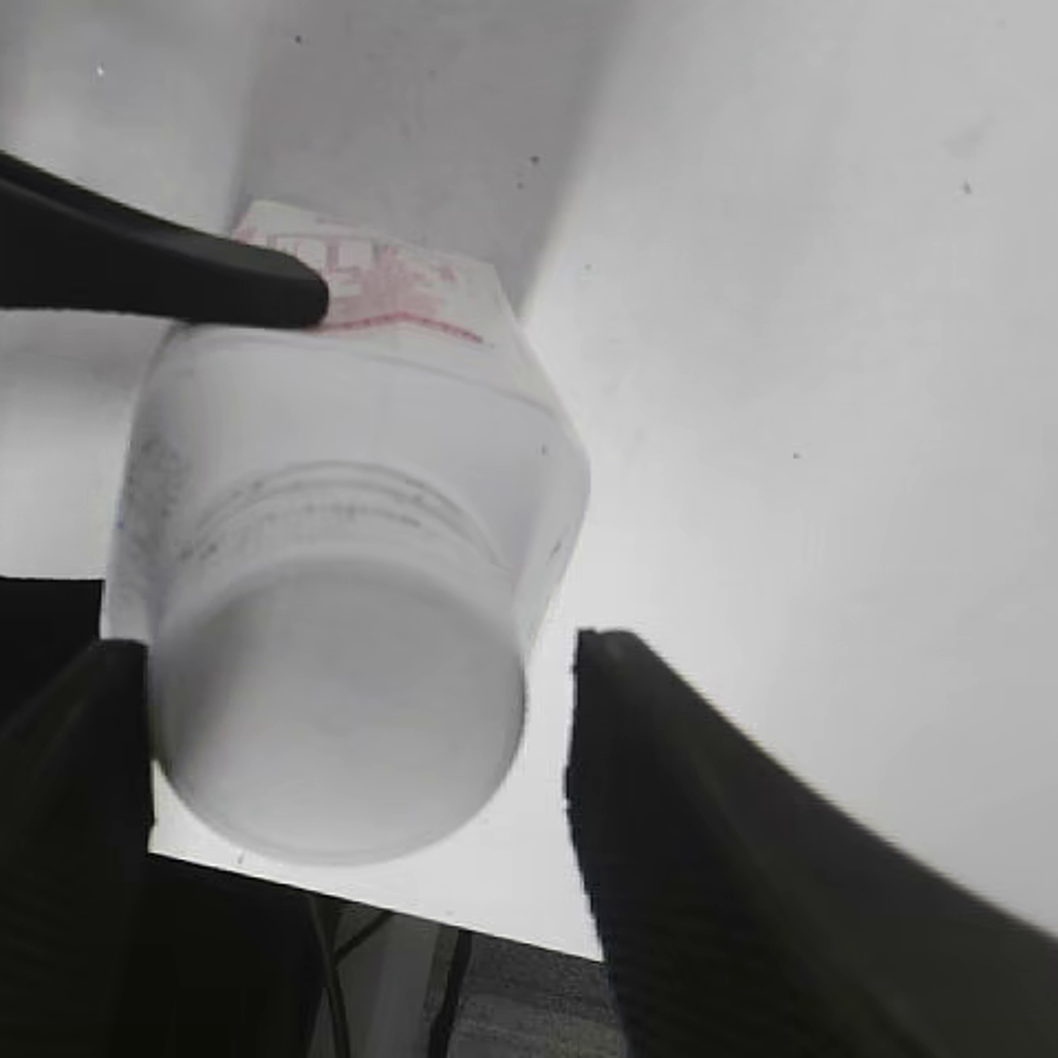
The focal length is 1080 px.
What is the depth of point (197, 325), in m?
0.135
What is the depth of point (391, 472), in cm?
11.9
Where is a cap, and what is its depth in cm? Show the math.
Position in the image: (340, 708)
Opposite edges: (153, 709), (523, 709)
Span in pixels = 523 - 153 = 370 px
Actual span: about 3.7 cm
Distance from the camera = focal length * actual span / span in pixels = 1080 * 3.7 / 370 = 10.8 cm
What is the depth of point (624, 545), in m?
0.242
